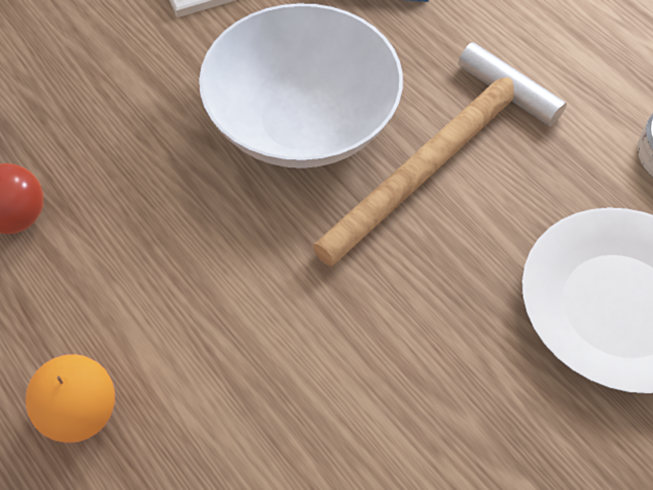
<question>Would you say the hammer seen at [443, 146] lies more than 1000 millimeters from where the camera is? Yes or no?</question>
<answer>No</answer>
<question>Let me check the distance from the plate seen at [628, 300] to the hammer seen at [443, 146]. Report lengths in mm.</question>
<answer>210 millimeters</answer>
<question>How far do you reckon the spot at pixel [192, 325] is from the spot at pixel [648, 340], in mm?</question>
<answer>380 millimeters</answer>
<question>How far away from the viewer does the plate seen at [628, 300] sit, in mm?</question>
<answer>804 millimeters</answer>
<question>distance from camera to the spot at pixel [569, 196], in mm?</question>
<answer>863 millimeters</answer>
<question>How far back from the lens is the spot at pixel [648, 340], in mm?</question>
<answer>785 millimeters</answer>
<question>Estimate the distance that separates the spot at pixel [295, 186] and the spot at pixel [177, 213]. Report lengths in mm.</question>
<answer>112 millimeters</answer>
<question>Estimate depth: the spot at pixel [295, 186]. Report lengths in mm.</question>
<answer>865 millimeters</answer>
